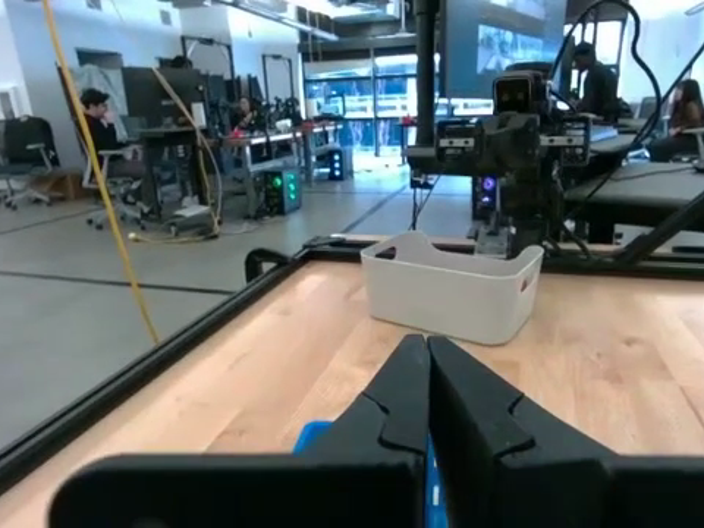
Estimate the distance that separates pixel [121, 151] and pixel [376, 82]. In feet, please. Answer in JSON.
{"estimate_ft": 8.6}
Find the distance between pixel [141, 184] and the camera. In feet, please. Answer in JSON.
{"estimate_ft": 14.3}
Is it the case that pixel [0, 200] lies farther from the camera than pixel [299, 335]? Answer in JSON.
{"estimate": true}
What's the spatial distance between pixel [0, 200] and pixel [348, 126]? In feet, please. Answer in JSON.
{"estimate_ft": 13.5}
Is pixel [341, 87] nearer the camera than pixel [121, 151], or is it the reverse? Answer in JSON.
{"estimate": "pixel [121, 151]"}
If I'm looking through this camera, how far away is pixel [376, 82]? In feet, please. Answer in JSON.
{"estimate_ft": 16.8}
How far is it from pixel [299, 335] over to pixel [141, 184]? In feet, please. Answer in JSON.
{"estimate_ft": 14.1}
